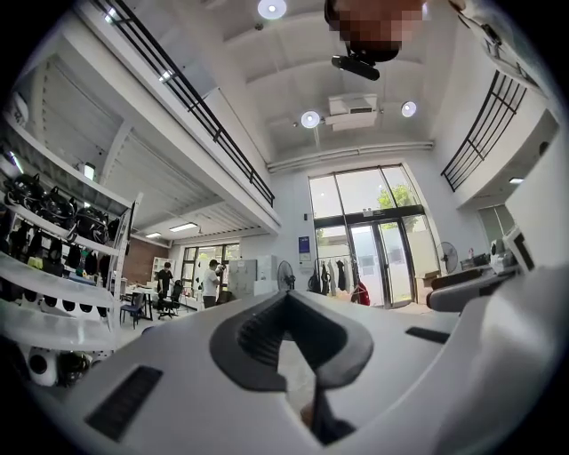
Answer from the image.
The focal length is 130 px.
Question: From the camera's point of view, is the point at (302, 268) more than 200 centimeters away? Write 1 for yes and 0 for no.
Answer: 1

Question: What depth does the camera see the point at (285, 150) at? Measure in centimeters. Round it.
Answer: approximately 498 centimeters

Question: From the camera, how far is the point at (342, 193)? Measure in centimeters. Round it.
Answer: approximately 419 centimeters

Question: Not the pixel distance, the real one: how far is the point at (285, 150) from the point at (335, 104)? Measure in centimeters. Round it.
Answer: approximately 257 centimeters

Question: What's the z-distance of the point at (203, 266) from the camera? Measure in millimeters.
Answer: approximately 4743 millimeters

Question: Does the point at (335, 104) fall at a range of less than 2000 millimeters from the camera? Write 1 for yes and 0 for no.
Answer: 0

